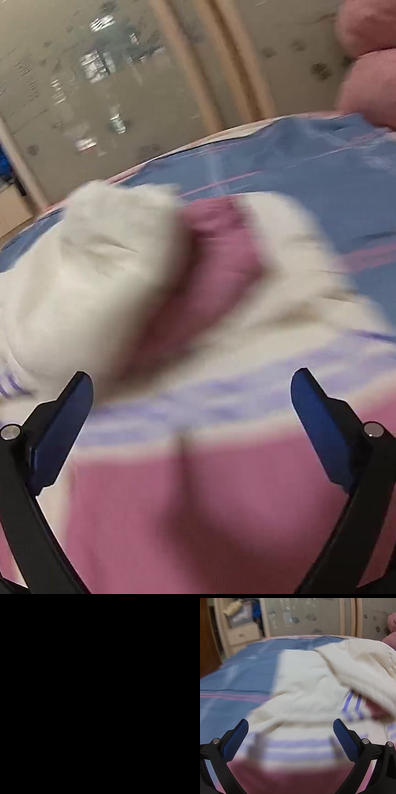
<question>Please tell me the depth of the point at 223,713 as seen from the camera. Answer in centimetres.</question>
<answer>19.6</answer>
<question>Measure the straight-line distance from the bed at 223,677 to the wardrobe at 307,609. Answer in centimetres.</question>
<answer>96.5</answer>
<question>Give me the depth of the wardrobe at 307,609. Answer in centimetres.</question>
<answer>74.0</answer>
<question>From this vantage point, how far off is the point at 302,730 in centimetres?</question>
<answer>14.7</answer>
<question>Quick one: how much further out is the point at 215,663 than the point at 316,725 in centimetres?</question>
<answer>140.3</answer>
